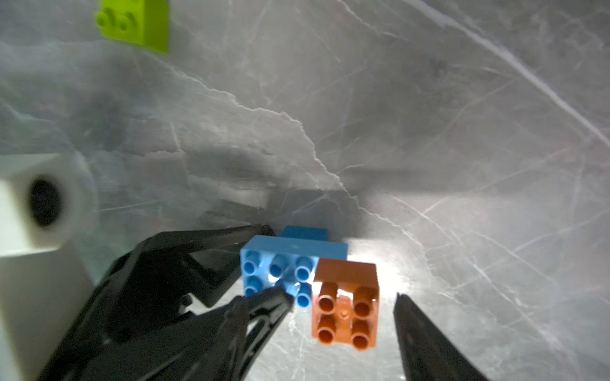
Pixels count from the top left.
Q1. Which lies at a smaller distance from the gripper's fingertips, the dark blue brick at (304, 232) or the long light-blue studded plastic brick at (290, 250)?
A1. The long light-blue studded plastic brick.

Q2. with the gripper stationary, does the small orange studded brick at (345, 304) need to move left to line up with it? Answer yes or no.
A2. Yes.

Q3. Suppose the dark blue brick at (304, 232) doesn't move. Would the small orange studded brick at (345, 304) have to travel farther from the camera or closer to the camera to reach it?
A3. Farther.

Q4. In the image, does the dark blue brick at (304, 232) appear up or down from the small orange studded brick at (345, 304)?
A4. Up.

